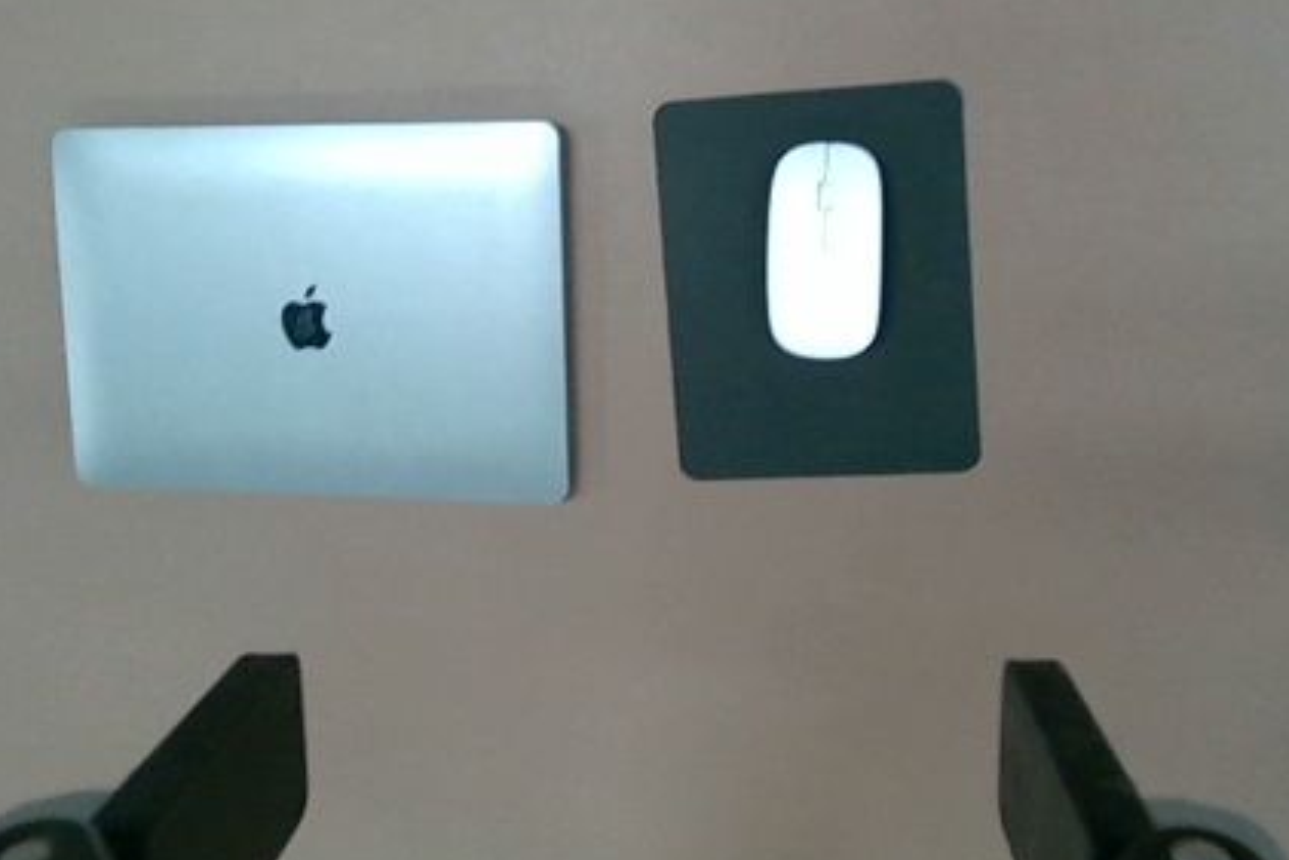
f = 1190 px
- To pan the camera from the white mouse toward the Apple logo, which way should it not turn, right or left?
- right
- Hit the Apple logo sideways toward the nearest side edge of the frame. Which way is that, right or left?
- left
